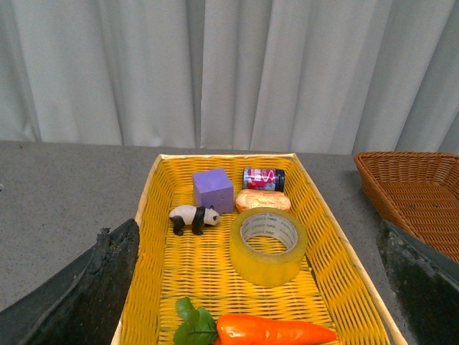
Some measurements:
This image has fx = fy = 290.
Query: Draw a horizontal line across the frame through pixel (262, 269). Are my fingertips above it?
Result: yes
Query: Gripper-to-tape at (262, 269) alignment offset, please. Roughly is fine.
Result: 33 millimeters to the right / 223 millimeters down
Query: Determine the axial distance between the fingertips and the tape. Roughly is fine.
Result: roughly 184 millimeters
